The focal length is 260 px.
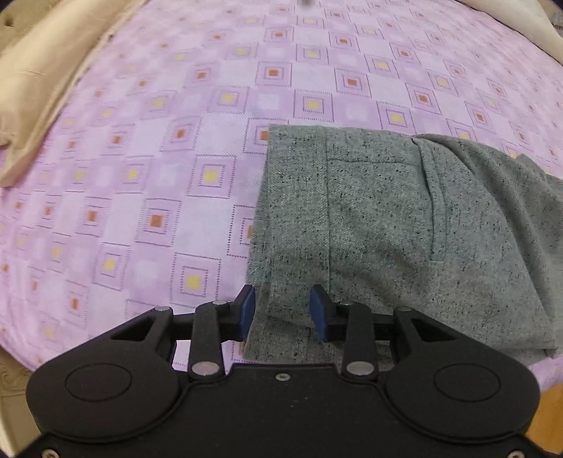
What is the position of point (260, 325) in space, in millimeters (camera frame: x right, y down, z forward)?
(-12, 49, 157)

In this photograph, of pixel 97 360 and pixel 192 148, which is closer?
pixel 97 360

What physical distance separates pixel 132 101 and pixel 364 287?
0.285 m

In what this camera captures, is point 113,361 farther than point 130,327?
No

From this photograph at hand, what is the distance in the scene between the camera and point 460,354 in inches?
2.42

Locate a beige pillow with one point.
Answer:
(39, 81)

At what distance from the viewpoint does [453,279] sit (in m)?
0.150

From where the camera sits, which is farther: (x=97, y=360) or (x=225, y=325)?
(x=225, y=325)

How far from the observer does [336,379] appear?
0.061 m

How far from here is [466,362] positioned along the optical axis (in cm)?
5.8

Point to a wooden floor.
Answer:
(549, 419)

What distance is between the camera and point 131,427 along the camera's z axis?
40mm

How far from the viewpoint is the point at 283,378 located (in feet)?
0.203

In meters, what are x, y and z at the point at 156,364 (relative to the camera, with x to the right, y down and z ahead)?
(-0.034, 0.033, 0.062)

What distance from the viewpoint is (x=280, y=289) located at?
15.3 centimetres

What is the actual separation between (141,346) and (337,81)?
268 millimetres

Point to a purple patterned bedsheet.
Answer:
(158, 159)

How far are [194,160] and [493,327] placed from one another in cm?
26.3

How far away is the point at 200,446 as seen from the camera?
0.129 ft

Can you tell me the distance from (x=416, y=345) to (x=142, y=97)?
1.011ft
